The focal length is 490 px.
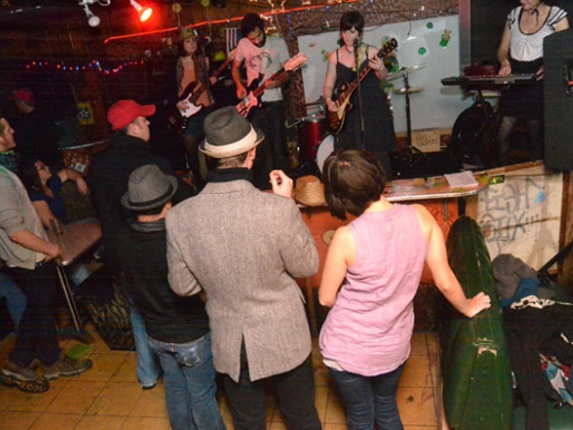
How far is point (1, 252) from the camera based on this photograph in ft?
10.5

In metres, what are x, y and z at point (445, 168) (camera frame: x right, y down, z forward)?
(1.76, -0.51, 5.42)

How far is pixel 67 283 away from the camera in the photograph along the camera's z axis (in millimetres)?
3705

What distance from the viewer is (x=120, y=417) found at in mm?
3164

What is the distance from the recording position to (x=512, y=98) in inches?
181

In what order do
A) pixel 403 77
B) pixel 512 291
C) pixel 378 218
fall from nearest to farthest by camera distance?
1. pixel 378 218
2. pixel 512 291
3. pixel 403 77

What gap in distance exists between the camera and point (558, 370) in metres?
2.38

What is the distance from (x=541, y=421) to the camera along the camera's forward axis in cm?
219

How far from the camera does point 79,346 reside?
3934 millimetres

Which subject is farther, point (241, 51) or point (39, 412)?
point (241, 51)

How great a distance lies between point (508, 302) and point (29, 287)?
10.2 ft

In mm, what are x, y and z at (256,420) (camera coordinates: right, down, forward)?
(-138, 946, 2250)

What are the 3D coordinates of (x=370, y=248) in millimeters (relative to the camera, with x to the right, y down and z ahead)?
(319, 129, 1865)

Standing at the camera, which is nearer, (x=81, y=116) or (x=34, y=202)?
(x=34, y=202)

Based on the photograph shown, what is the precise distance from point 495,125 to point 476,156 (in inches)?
15.6

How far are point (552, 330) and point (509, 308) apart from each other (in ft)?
0.90

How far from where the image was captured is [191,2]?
6973 mm

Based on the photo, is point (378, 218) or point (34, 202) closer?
point (378, 218)

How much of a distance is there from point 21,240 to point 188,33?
349 centimetres

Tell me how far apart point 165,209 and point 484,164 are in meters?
4.28

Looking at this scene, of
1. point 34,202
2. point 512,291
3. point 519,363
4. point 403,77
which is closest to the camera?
point 519,363

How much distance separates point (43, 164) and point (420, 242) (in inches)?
129

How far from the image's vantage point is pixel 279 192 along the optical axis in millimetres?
2078
